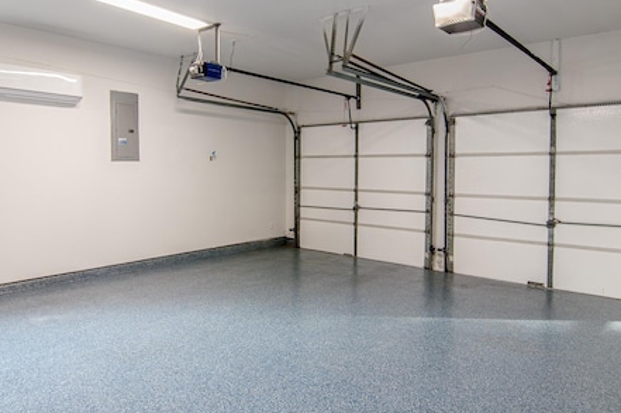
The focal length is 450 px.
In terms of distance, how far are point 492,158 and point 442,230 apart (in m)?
1.13

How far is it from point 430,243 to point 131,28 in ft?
14.7

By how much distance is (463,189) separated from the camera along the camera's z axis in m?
5.89

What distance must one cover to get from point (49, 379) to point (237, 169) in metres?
4.53

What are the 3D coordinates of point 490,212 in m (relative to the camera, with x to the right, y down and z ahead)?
(2.22, 0.06, 5.68)

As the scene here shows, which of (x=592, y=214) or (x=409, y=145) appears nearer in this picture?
(x=592, y=214)

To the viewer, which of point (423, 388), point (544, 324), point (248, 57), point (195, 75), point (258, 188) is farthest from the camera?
point (258, 188)

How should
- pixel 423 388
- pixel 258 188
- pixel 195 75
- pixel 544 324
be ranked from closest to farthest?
pixel 423 388 → pixel 544 324 → pixel 195 75 → pixel 258 188

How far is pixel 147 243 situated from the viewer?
5864 mm

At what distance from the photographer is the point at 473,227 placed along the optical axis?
5.83 metres

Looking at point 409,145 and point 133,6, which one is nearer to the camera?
point 133,6

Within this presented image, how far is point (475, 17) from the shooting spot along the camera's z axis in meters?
2.79

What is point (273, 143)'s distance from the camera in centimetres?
759

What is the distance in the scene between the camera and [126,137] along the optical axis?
18.1 feet

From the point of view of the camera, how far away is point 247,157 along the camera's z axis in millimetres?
7141

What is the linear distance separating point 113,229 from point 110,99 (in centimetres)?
156

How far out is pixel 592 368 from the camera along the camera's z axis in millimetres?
3086

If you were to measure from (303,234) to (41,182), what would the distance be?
161 inches

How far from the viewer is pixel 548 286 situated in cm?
528

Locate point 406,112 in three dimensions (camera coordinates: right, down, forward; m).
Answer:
(1.34, -1.33, 6.39)

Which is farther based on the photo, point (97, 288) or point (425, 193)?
point (425, 193)

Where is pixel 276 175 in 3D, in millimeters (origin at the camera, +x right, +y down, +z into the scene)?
(-578, -531, 7689)

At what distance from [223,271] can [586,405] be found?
4.16m
